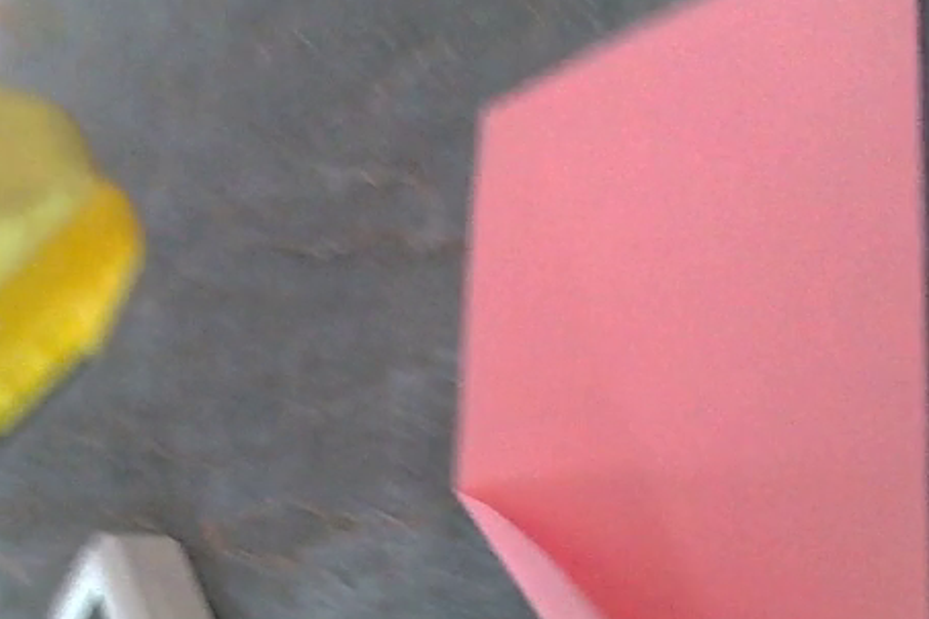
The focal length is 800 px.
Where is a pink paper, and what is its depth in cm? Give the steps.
Location: (692, 445)
Edge pixels: (462, 414), (927, 402)
Size in the image = sqrt((927 - 462)**2 + (414 - 402)**2) = 465 px
Physical size ~ 9.7 cm
Depth = focal length * physical size / size in the image = 800 * 9.7 / 465 = 16.7 cm
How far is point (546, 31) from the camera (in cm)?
19.3
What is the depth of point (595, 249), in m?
0.176
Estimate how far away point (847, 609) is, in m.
0.134
